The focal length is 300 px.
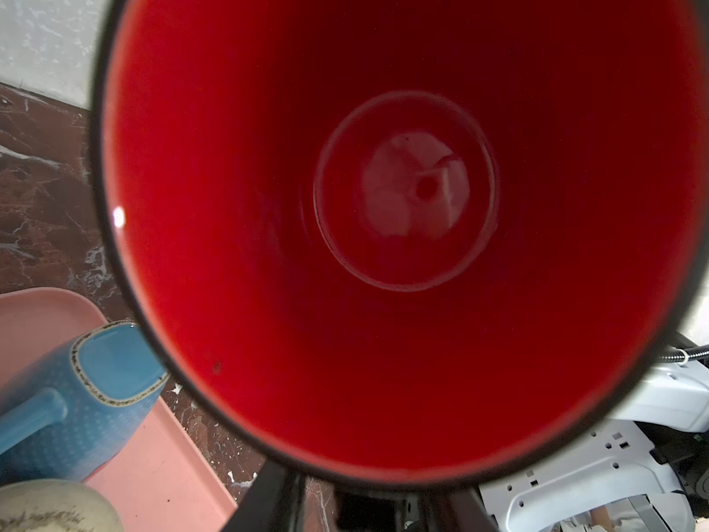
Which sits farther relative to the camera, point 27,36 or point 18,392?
point 27,36

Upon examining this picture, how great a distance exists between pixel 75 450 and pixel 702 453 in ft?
1.641

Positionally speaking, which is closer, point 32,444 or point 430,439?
point 430,439

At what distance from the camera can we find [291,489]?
0.071 meters

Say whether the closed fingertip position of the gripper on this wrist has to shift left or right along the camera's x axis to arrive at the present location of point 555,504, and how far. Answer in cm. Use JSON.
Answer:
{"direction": "right", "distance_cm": 22.3}

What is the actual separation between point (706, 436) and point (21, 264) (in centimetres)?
64.0

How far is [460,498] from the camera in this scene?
0.206ft

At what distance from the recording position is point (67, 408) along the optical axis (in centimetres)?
16.7

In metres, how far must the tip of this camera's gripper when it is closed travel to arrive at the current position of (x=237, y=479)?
0.291

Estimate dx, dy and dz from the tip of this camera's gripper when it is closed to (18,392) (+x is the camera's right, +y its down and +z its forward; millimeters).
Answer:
(-186, 14, 76)

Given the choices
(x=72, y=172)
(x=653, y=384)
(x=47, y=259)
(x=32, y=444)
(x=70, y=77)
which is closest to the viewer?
(x=32, y=444)

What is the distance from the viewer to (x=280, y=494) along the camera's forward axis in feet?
0.214

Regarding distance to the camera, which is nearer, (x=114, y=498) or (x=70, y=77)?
(x=114, y=498)

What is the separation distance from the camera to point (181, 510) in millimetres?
257

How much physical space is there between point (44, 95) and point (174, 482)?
47.4 centimetres

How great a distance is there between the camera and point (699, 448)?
0.272 m

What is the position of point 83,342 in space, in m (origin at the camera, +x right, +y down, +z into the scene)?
(-0.157, 0.041, 0.179)

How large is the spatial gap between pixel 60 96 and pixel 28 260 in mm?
285

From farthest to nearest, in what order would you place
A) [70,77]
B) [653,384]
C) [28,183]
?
[70,77] → [28,183] → [653,384]

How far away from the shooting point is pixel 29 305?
25.7 centimetres

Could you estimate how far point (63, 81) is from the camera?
0.432 m

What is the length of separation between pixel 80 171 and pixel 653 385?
0.646 meters

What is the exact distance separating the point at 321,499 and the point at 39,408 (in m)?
0.316

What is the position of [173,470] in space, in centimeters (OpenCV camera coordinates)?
(-15.9, 16.9, 26.9)

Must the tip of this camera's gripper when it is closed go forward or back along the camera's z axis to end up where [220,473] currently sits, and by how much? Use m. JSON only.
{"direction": "forward", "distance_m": 0.205}

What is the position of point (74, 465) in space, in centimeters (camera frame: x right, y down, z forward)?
(-16.6, 11.1, 18.4)

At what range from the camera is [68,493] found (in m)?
0.154
